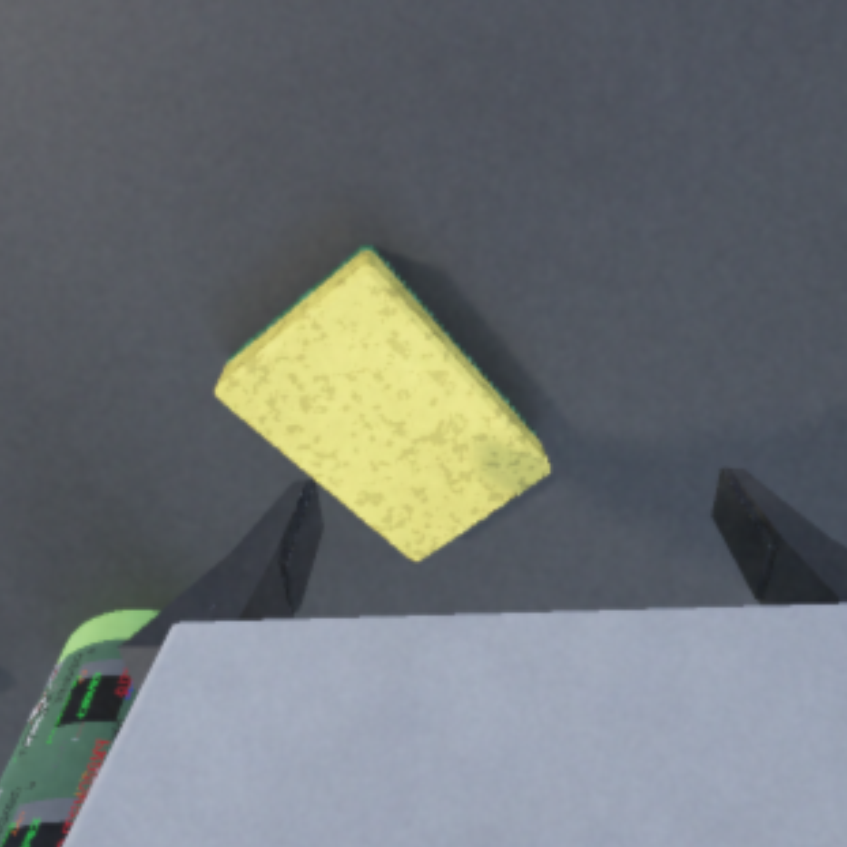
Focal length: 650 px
What is the lateral distance, with direction, from the gripper tips to the bottle located at x=42, y=785?
Roughly 14.8 centimetres left for the bottle located at x=42, y=785.
Follow the gripper's pointing line: does it get within 2 centimetres of the sponge located at x=382, y=407?
no
Sideways and up-down adjustment to point the claw at the spot at pixel x=614, y=586?
The move is 5.6 centimetres right and 12.0 centimetres down.
Please estimate the fingertips' distance from the spot at pixel x=821, y=118.
15.6 centimetres, roughly.
How far ahead of your fingertips is the sponge located at x=382, y=407, counting only the way the gripper faces?
About 5.2 centimetres along the axis.
